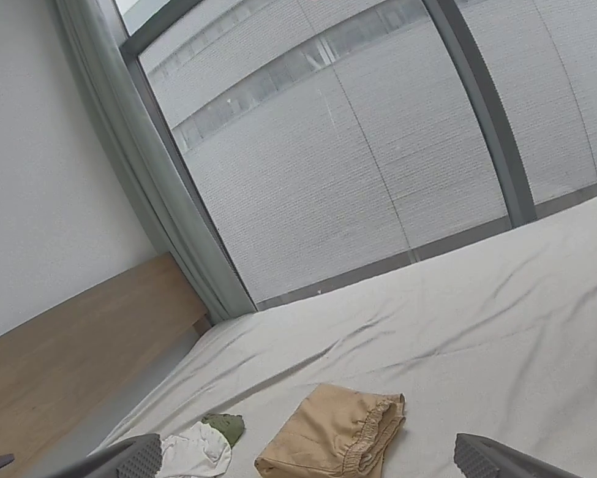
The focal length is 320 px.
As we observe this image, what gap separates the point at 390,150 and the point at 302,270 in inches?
27.31

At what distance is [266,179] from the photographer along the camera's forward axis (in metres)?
1.531

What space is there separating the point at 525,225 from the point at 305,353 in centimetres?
95.6

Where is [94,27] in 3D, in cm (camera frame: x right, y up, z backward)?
(-107.4, 115.4, -137.4)

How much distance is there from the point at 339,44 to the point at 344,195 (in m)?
0.671

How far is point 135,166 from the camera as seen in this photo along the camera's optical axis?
1.503 metres

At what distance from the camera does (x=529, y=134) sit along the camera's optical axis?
1.045 metres

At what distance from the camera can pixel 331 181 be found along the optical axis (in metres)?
1.435

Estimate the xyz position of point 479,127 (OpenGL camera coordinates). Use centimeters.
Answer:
(74.5, 48.3, -119.6)

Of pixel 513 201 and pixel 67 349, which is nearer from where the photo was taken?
pixel 67 349

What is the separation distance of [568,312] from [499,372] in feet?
0.728

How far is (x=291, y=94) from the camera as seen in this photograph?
1.404 meters

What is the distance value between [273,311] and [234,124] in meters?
0.924

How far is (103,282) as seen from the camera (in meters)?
1.230

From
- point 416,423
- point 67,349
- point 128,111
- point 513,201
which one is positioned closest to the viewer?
point 416,423

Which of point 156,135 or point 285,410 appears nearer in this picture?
point 285,410

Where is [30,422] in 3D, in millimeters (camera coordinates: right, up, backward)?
(-865, -549, -719)

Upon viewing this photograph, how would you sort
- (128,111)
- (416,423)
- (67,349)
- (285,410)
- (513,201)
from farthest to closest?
(128,111)
(513,201)
(67,349)
(285,410)
(416,423)

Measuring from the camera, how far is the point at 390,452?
1.430ft

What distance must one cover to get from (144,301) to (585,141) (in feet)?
6.520

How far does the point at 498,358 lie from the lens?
522 millimetres

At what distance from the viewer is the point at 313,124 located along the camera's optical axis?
4.621ft

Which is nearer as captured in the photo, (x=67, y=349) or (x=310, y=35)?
(x=67, y=349)
